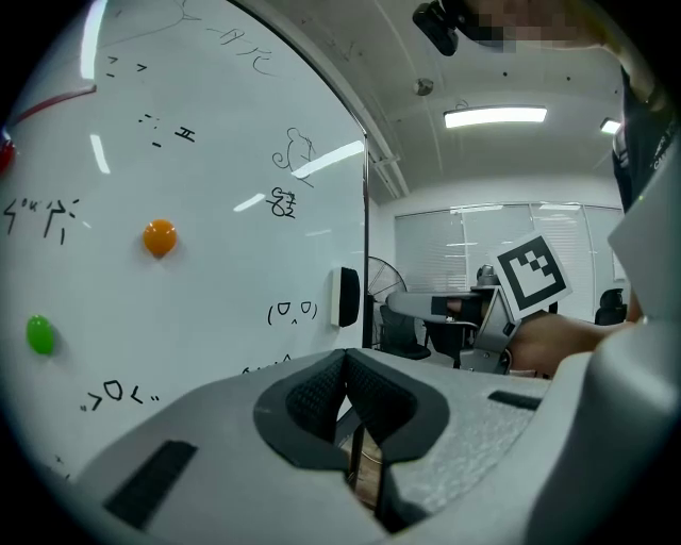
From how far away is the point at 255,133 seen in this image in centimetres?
16.5

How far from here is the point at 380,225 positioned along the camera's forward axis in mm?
2806

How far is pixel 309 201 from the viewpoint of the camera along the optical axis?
258 millimetres

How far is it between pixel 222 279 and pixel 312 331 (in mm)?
165

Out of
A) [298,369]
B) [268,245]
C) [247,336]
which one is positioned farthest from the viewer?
[268,245]

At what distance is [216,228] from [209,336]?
113mm

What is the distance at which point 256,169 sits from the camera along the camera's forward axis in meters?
0.17

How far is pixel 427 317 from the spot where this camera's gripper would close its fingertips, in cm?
9.3

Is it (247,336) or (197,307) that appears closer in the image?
(197,307)

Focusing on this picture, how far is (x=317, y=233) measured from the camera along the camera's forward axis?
276 mm

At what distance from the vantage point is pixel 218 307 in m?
0.14

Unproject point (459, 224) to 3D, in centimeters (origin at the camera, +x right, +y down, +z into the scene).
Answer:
(185.8, -73.6, 214.8)

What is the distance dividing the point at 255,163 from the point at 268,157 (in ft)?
0.09

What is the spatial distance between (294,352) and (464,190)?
3.13 m

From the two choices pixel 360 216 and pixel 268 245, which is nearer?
pixel 268 245

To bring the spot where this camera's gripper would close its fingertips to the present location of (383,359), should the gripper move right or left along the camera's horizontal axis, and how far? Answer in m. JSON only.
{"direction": "right", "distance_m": 0.018}

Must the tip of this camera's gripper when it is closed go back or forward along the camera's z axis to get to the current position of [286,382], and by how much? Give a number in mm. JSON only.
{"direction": "back", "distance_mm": 50}

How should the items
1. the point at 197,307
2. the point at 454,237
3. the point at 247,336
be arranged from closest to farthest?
the point at 197,307
the point at 247,336
the point at 454,237

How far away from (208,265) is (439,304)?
23.9 cm

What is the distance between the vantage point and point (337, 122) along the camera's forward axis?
0.33 metres

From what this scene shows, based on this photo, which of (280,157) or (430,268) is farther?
(430,268)

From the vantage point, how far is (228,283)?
15.2cm

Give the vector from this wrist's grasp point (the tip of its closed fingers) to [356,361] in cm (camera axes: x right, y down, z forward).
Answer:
(0.2, 0.3, -1.9)

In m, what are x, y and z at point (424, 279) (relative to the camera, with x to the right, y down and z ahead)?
(1.323, 0.140, 2.397)

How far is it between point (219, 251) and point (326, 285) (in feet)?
0.61

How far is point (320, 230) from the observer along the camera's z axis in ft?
0.93

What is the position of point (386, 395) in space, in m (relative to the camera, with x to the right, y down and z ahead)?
(0.022, 0.060, 0.064)
